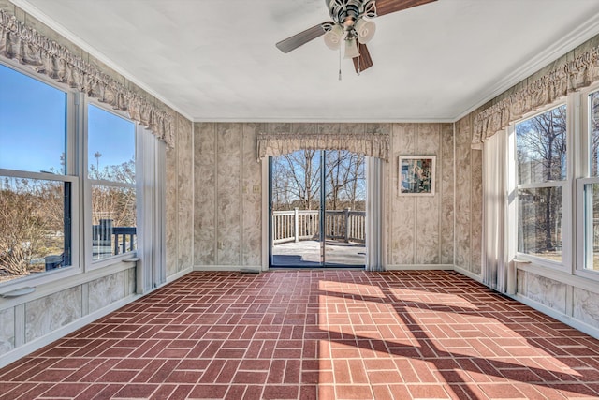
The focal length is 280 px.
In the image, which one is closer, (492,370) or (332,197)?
(492,370)

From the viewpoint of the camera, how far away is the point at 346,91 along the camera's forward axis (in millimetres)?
3611

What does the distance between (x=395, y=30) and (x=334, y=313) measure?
2700 mm

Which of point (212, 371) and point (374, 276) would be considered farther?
point (374, 276)

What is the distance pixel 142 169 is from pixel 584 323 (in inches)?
189

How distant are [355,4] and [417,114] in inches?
126

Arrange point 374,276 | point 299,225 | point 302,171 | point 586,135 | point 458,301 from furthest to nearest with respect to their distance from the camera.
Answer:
point 299,225
point 302,171
point 374,276
point 458,301
point 586,135

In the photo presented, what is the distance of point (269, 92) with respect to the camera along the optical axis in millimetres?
3658

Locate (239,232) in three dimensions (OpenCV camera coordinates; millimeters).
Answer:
(-1040, 564, 4832)

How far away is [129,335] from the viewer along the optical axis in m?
2.48

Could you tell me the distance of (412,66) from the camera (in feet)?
9.73

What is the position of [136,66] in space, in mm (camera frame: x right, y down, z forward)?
(-1740, -1426, 2988)

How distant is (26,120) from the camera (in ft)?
7.22

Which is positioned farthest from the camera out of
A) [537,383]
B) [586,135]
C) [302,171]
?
[302,171]

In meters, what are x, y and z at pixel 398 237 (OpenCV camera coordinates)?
(1.70, 0.64, 4.82)

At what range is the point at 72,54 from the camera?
7.71 feet

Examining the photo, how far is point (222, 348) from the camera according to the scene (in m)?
2.28

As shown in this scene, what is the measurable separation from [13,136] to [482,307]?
4590 millimetres

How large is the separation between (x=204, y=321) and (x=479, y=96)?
439 cm

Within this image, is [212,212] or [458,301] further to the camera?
[212,212]

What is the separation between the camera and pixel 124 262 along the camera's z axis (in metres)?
3.18

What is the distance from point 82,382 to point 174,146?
3.10 metres

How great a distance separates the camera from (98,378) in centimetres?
189
